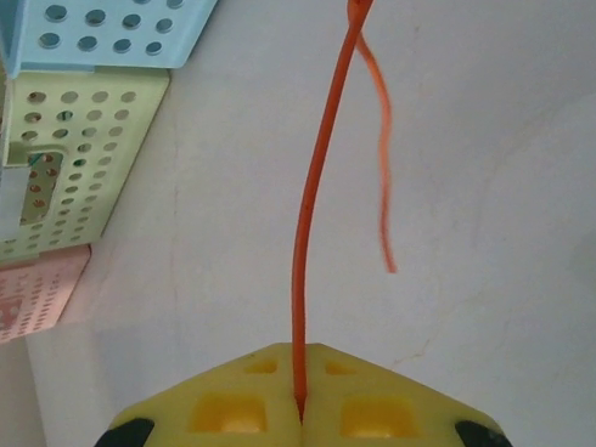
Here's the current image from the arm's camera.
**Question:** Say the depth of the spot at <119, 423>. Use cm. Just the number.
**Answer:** 6.5

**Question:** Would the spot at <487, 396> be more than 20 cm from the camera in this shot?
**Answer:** No.

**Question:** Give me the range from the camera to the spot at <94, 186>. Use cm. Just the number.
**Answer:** 31.4

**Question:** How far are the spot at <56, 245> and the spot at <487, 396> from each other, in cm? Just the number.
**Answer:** 32.6

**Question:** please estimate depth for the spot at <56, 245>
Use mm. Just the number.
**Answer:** 361

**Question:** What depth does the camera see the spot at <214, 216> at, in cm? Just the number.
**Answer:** 24.8

